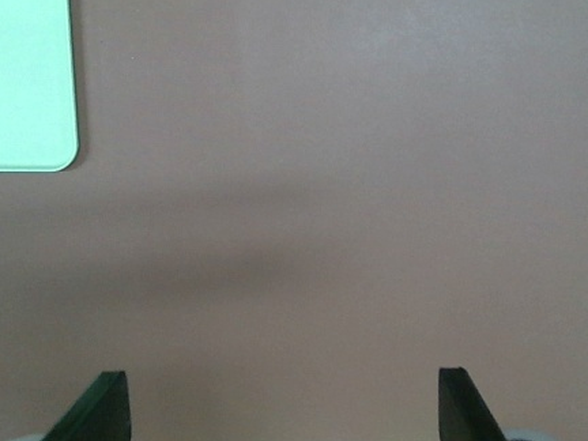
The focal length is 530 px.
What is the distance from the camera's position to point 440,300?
665 mm

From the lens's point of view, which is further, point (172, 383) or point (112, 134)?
point (172, 383)

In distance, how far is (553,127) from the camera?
60.7 centimetres

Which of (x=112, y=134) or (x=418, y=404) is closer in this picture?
(x=112, y=134)

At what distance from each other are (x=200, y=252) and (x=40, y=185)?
216 millimetres

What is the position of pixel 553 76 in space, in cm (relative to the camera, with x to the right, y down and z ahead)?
(30.5, -16.9, 59.4)

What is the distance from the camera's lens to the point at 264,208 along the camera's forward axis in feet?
2.144

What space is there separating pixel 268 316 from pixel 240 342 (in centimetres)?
5.2

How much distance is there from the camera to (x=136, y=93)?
0.632 meters

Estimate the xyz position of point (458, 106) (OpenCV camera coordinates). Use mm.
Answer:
(195, -135, 610)

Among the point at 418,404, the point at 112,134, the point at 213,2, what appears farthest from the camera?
the point at 418,404

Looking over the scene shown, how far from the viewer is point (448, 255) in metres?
0.651

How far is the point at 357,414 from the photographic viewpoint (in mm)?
707

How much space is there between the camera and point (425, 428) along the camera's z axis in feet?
2.314

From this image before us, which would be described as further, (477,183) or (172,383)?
(172,383)

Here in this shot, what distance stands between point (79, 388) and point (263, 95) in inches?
18.02

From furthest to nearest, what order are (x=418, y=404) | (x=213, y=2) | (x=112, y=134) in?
(x=418, y=404) → (x=112, y=134) → (x=213, y=2)

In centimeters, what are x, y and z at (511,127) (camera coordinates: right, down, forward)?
(26.0, -11.1, 61.0)

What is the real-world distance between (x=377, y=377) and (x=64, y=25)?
0.582m

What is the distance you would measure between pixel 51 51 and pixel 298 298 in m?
0.424

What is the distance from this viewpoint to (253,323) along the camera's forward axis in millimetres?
688

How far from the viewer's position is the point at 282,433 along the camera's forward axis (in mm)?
721

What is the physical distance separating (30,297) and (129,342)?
140mm
